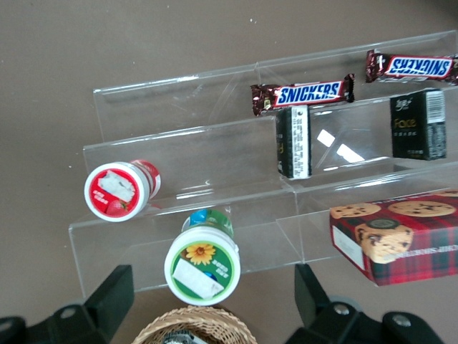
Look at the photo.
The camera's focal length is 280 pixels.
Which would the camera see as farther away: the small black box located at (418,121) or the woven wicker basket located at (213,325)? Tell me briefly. Farther: the woven wicker basket
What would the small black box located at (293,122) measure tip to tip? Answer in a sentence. I'd say 74 millimetres.
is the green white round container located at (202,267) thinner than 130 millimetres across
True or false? True
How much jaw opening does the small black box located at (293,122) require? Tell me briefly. Best guess: 37 millimetres.
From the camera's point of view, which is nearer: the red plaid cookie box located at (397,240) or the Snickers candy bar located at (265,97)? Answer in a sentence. That's the red plaid cookie box.
